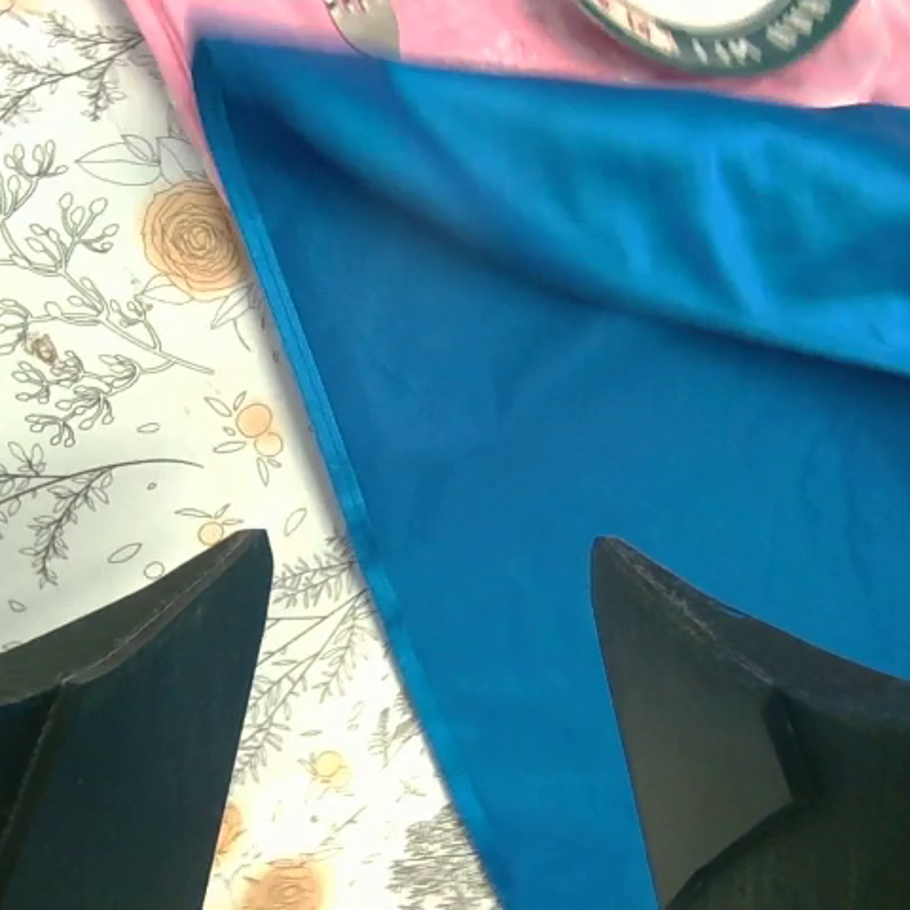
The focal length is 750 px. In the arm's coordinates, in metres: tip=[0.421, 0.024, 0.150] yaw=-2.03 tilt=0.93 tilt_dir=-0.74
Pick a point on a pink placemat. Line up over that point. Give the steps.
Pink placemat: at (897, 52)
Spot straight below the gripper: (307, 510)
Error right in the image ≈ 0.272 m
Error up in the image ≈ 0.213 m
Image right, in the arm's axes = (cos(yaw), sin(yaw)) = (cos(-2.03), sin(-2.03)) = (-0.443, -0.896)
Image up, in the arm's axes = (-sin(yaw), cos(yaw)) = (0.896, -0.443)
Move = error right × image right + error up × image up = 0.272 × (-0.443, -0.896) + 0.213 × (0.896, -0.443) = (0.070, -0.338) m
Target = tip + move = (0.421, 0.024) + (0.070, -0.338) = (0.491, -0.314) m
Distance to move = √(0.070² + (-0.338)²) = 0.345 m
Lined up to begin with (within 0.02 m)? 0.345 ≥ 0.02, so no
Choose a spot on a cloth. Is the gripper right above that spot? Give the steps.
Cloth: at (734, 336)
Spot straight below the gripper: (307, 510)
Error right in the image ≈ 0.187 m
Error up in the image ≈ 0.075 m
Image right, in the arm's axes = (cos(yaw), sin(yaw)) = (cos(-2.03), sin(-2.03)) = (-0.443, -0.896)
Image up, in the arm's axes = (-sin(yaw), cos(yaw)) = (0.896, -0.443)
Move = error right × image right + error up × image up = 0.187 × (-0.443, -0.896) + 0.075 × (0.896, -0.443) = (-0.016, -0.201) m
Target = tip + move = (0.421, 0.024) + (-0.016, -0.201) = (0.405, -0.177) m
Distance to move = √((-0.016)² + (-0.201)²) = 0.202 m
Lined up (within 0.02 m)? 0.202 ≥ 0.02, so no
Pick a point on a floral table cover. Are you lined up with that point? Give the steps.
Floral table cover: at (72, 408)
Spot straight below the gripper: (307, 510)
Error right in the image ≈ -0.078 m
Error up in the image ≈ 0.035 m
Image right, in the arm's axes = (cos(yaw), sin(yaw)) = (cos(-2.03), sin(-2.03)) = (-0.443, -0.896)
Image up, in the arm's axes = (-sin(yaw), cos(yaw)) = (0.896, -0.443)
Move = error right × image right + error up × image up = -0.078 × (-0.443, -0.896) + 0.035 × (0.896, -0.443) = (0.066, 0.054) m
Target = tip + move = (0.421, 0.024) + (0.066, 0.054) = (0.487, 0.078) m
Distance to move = √(0.066² + 0.054²) = 0.085 m
Lined up (within 0.02 m)? 0.085 ≥ 0.02, so no
